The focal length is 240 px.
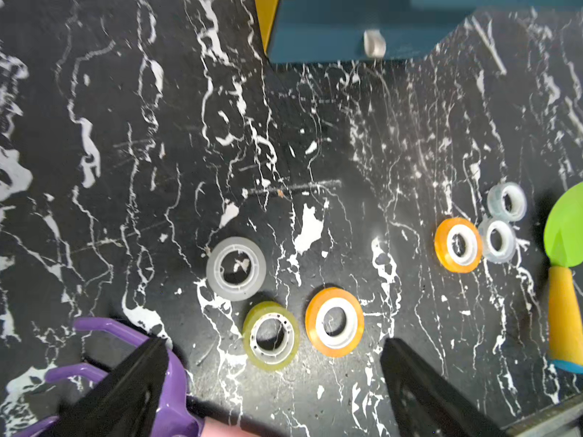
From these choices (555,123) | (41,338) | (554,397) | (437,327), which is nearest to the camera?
(41,338)

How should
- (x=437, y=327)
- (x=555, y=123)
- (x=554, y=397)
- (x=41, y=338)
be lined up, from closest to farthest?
(x=41, y=338) → (x=437, y=327) → (x=554, y=397) → (x=555, y=123)

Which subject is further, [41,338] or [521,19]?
[521,19]

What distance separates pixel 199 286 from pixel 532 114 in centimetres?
44.2

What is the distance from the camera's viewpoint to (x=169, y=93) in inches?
7.93

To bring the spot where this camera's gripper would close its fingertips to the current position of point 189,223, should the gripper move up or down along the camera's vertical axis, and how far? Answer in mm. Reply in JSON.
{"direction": "up", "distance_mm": 45}

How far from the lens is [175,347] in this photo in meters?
0.186

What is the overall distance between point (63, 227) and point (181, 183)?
8.8 cm

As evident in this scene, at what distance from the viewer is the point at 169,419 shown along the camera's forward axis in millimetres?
173

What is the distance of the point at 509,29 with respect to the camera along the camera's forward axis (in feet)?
1.099

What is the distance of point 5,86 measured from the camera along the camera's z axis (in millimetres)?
167

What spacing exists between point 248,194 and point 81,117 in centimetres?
14.2

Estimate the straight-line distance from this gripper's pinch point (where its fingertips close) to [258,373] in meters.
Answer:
0.130

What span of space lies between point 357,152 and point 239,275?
0.525 ft

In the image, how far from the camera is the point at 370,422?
22.8 centimetres

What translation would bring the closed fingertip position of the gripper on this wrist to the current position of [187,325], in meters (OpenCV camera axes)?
(-0.076, 0.031, 0.094)

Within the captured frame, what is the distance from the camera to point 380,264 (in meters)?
0.246

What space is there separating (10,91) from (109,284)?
15.5cm

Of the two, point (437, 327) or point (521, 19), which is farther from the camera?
point (521, 19)

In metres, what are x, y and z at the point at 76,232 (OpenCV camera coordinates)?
(-0.161, 0.010, 0.173)

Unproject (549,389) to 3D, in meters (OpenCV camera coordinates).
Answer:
(0.283, 0.176, 0.293)

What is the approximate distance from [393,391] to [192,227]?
166 millimetres

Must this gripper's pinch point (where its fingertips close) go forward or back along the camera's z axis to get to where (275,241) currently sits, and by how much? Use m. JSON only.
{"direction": "forward", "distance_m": 0.121}

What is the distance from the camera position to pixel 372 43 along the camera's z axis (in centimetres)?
21.8

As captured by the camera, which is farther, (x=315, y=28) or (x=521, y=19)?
(x=521, y=19)

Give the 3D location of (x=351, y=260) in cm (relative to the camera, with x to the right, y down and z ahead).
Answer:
(5.6, 3.7, 23.7)

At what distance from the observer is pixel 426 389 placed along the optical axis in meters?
0.077
